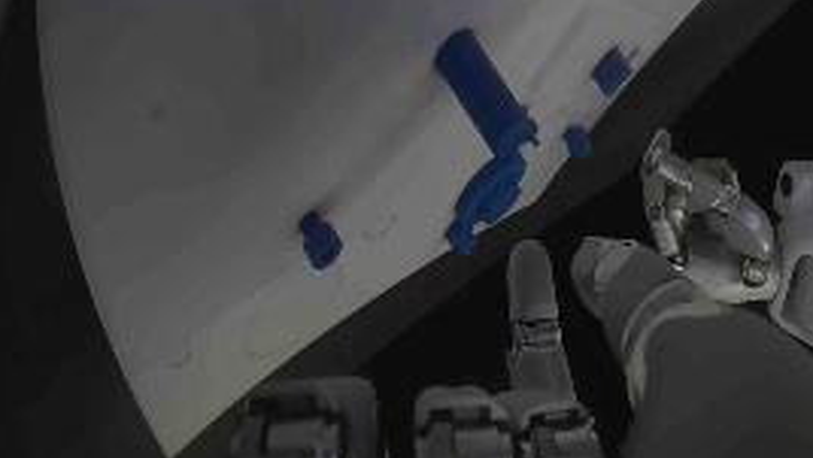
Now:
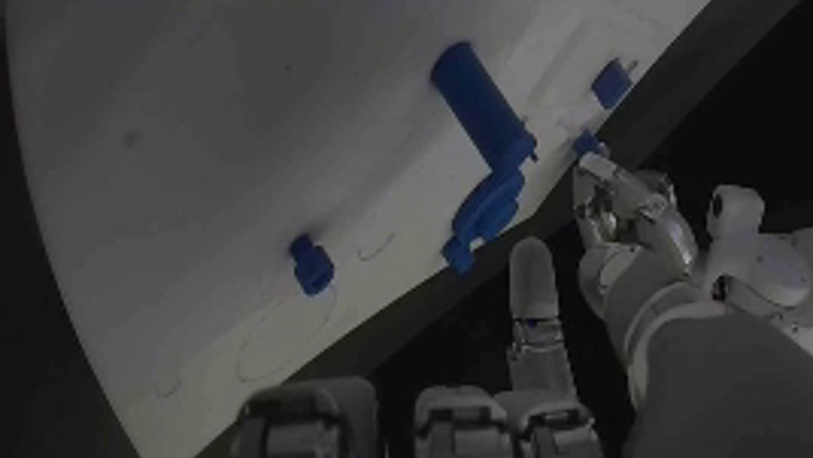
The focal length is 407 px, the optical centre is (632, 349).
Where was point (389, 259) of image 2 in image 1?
[394, 240]
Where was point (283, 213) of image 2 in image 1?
[293, 189]
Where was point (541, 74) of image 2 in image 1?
[542, 61]
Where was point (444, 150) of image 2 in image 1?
[447, 133]
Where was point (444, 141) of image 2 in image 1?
[447, 124]
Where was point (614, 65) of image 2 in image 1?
[614, 53]
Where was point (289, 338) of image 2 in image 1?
[296, 314]
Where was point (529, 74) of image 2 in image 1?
[530, 60]
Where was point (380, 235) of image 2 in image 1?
[385, 215]
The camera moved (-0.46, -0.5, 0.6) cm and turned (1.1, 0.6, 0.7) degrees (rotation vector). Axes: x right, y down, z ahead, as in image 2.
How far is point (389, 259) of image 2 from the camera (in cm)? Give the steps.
Match in image 1: (394, 240)
Lens distortion: too large to triangulate
Estimated depth ≈ 21.9 cm
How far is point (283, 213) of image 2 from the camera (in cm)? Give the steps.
Match in image 1: (293, 189)
Lens distortion: too large to triangulate
Estimated depth ≈ 9.6 cm
